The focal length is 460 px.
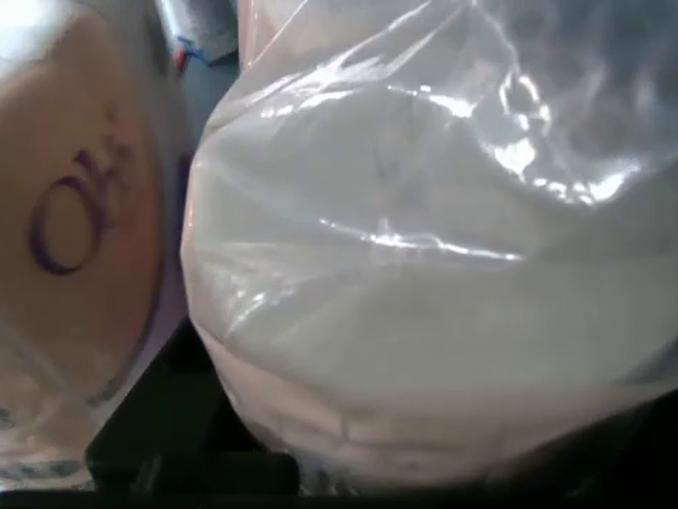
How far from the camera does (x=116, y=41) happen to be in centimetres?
12.9

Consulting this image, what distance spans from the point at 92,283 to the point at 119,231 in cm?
1.5

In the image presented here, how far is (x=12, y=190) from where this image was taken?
3.90 inches

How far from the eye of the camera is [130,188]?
0.431 feet

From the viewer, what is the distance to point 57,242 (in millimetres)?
110

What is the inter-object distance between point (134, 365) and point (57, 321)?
0.033m

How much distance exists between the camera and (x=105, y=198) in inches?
4.83

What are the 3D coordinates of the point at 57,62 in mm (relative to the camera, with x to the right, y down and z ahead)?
(-63, -43, 110)

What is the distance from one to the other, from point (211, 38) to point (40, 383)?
44.9 centimetres

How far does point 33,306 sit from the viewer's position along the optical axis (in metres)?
0.107

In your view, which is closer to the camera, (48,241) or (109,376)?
(48,241)

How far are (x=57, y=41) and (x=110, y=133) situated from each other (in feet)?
0.073

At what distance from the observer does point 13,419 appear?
0.390 ft

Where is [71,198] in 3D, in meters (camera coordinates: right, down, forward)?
(-0.061, -0.013, 0.112)

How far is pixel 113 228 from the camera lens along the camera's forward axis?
0.414 ft

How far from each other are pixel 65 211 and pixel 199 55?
44.5 centimetres

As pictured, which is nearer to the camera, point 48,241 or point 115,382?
point 48,241

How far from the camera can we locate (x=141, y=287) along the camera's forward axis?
0.139 meters

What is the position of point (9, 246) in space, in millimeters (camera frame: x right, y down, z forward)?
(-66, -2, 100)
